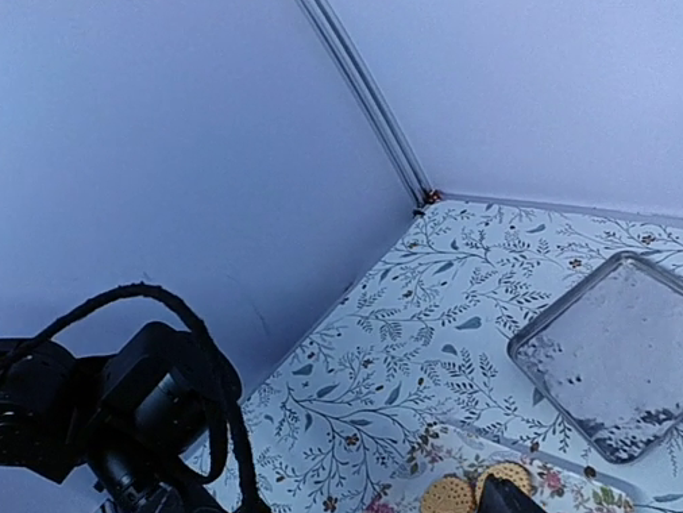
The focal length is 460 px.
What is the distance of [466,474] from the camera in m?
0.36

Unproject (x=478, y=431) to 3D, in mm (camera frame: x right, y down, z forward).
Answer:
(128, 161, 394)

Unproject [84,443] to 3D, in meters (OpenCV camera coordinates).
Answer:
(-0.154, 0.111, 0.231)

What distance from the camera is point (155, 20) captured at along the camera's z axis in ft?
1.71

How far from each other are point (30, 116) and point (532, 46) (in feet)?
1.96

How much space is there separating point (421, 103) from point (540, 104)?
20.1 cm

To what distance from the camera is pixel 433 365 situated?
487 millimetres

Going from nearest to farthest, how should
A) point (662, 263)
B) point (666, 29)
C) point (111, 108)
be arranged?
point (666, 29), point (662, 263), point (111, 108)

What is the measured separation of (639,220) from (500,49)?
26.3 cm

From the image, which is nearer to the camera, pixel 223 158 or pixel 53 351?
pixel 53 351

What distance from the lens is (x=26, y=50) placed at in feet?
1.42

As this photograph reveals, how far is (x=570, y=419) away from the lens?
1.147 ft

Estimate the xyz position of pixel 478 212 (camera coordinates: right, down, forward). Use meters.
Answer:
(0.203, -0.066, 0.661)

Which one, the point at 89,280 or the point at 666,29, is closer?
the point at 666,29

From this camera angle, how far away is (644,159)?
445 millimetres

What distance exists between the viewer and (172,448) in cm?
24.9

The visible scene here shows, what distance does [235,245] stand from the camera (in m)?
0.64

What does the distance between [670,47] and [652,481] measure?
38.7 cm

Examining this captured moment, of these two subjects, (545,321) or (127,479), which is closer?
(127,479)

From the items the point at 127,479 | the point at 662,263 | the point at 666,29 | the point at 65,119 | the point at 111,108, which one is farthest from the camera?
the point at 111,108

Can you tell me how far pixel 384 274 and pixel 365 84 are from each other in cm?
30.3

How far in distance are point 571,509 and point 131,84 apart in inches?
25.68

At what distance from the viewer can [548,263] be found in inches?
19.97
